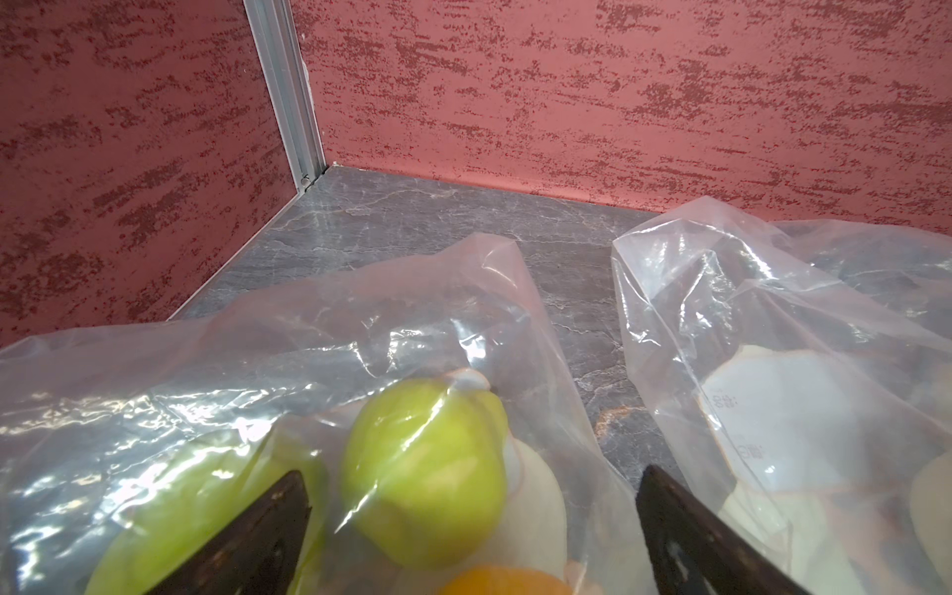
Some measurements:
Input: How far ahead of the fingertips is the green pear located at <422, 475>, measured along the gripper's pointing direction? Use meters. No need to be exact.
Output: 0.02 m
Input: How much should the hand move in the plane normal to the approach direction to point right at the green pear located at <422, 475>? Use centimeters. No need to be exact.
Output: 2 cm left / 3 cm down
